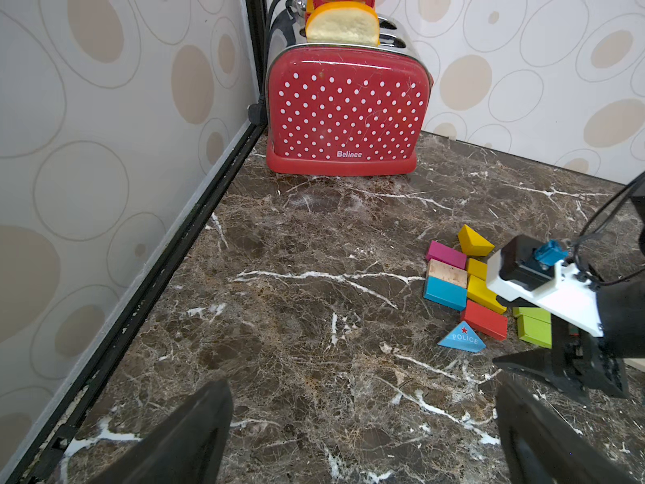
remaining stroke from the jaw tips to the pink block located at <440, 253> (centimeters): 31.5
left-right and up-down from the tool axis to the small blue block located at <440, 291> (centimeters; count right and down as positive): (11.7, 15.1)
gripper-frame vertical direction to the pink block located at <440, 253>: down
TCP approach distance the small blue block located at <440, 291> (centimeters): 25.9
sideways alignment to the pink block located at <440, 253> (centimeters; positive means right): 12.8
